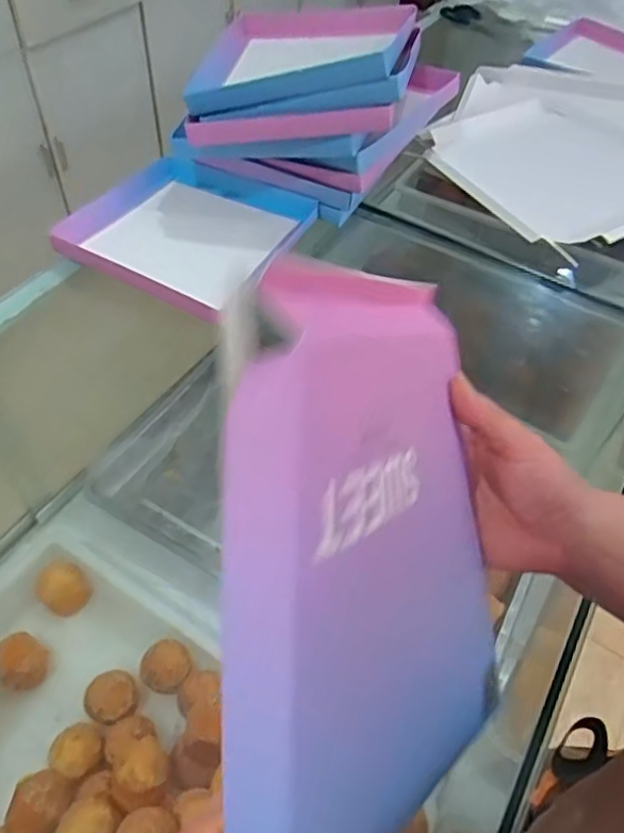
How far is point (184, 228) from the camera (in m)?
0.73
